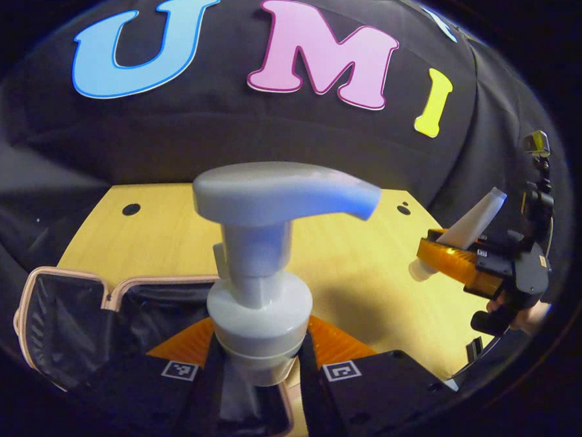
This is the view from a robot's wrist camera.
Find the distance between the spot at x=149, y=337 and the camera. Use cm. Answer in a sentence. In camera coordinates, the spot at x=149, y=337 has a depth of 22.0 centimeters.
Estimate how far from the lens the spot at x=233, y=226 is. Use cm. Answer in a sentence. From the lens, the spot at x=233, y=226 is about 6.0 centimeters away.
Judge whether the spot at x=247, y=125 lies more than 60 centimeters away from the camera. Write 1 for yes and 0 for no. 0
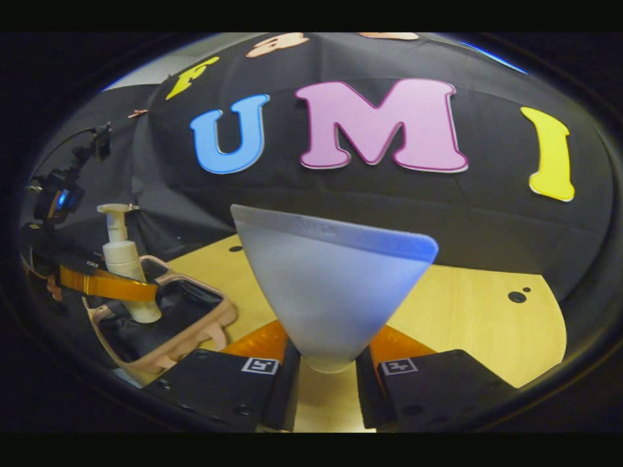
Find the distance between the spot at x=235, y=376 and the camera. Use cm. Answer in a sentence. In camera coordinates, the spot at x=235, y=376 has a depth of 5.3 centimeters.
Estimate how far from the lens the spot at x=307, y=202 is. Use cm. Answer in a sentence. From the lens, the spot at x=307, y=202 is about 53.9 centimeters away.
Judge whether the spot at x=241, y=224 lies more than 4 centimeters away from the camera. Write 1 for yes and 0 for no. 1
